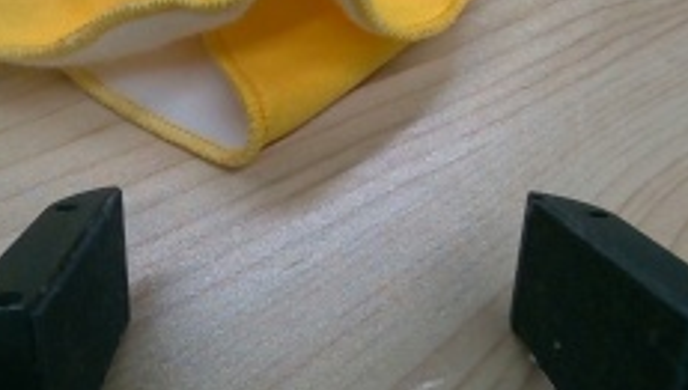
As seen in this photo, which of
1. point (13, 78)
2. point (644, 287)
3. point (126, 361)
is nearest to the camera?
point (644, 287)

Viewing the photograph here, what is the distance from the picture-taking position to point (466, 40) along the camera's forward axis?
14.0 cm

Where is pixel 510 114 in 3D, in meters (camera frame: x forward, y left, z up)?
(0.132, -0.032, 0.016)

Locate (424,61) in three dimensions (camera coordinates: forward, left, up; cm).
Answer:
(13.6, -1.6, 2.7)

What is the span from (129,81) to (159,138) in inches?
0.52

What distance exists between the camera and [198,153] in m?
0.119

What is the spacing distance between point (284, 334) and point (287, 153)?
0.035 meters

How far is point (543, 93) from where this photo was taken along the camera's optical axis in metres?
0.136

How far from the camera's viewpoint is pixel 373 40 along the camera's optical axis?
12.3 cm

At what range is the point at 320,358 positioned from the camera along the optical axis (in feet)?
0.338

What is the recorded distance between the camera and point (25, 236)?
0.073m

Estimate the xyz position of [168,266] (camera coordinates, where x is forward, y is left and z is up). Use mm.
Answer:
(107, 30, -12)

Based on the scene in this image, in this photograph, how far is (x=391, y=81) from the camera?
132 millimetres

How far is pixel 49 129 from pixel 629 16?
0.409 ft

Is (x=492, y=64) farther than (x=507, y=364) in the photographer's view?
Yes

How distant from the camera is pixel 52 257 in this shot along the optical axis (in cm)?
6.9

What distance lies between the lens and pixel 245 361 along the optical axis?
10.1cm

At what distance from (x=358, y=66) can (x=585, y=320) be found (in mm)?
63

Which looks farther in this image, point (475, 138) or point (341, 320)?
point (475, 138)

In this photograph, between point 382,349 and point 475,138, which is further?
point 475,138

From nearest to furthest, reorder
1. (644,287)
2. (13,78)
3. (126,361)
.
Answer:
(644,287)
(126,361)
(13,78)

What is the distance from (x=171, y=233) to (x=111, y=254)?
28mm

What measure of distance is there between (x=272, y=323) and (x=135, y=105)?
0.050 meters
